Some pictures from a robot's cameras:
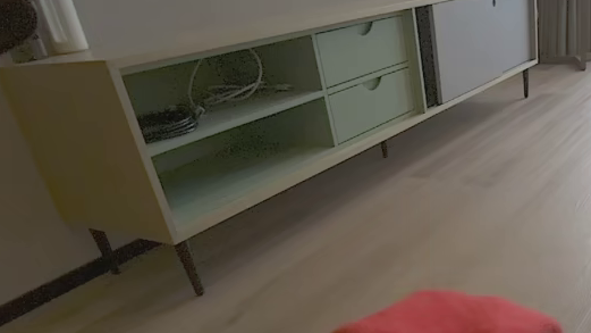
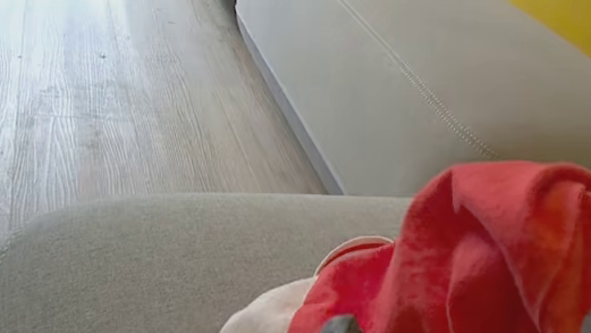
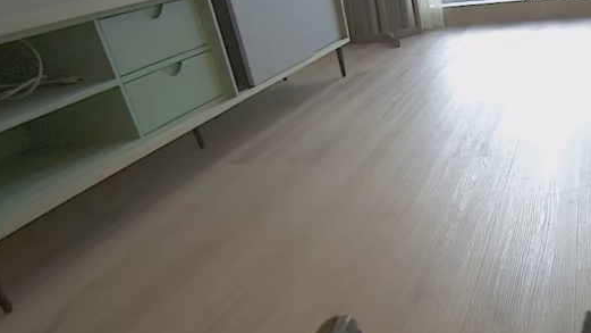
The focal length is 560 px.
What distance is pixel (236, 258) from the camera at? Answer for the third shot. 1.32 m
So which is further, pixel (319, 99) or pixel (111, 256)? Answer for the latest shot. Pixel (319, 99)
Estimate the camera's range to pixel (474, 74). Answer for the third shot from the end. 2.10 m
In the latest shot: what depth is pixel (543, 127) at 1.63 m
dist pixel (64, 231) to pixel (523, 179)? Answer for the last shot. 1.23 m
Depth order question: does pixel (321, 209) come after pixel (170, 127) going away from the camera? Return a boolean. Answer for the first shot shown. True
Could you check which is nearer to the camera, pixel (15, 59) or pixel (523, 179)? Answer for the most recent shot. Pixel (523, 179)
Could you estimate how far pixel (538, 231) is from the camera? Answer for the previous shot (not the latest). 0.12 m
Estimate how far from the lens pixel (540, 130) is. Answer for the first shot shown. 2.03 m
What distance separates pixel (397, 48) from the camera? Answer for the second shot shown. 0.82 m
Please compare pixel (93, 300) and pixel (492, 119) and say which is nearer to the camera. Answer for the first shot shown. Pixel (93, 300)
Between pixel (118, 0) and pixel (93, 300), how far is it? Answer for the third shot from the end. 0.73 m
